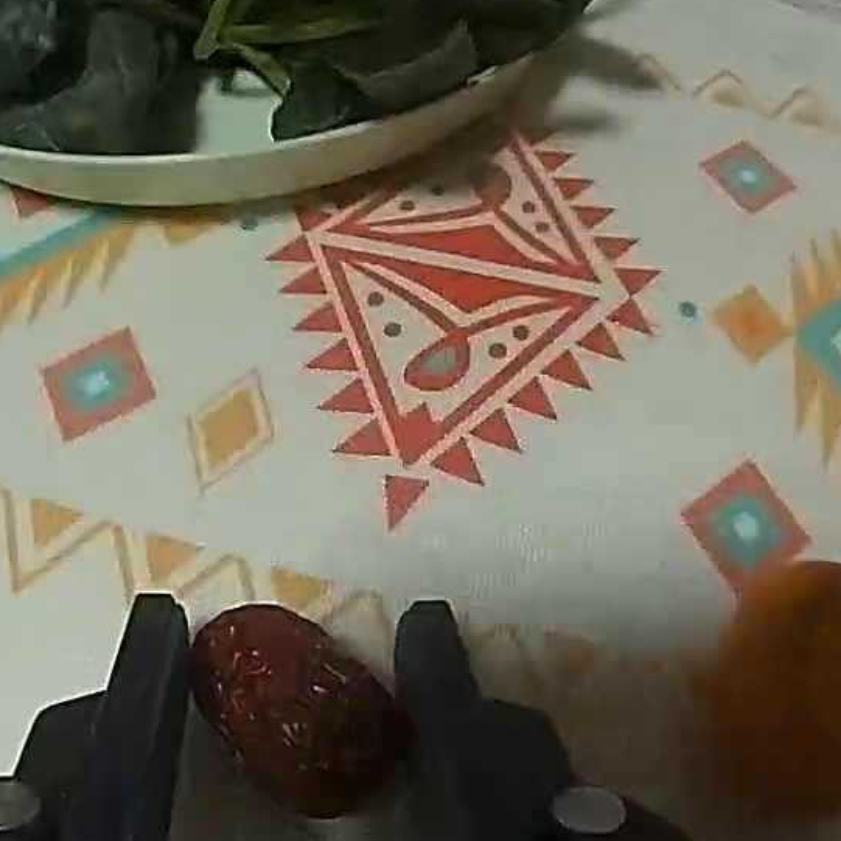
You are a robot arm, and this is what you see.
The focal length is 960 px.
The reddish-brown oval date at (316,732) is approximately 0.018 m in width.
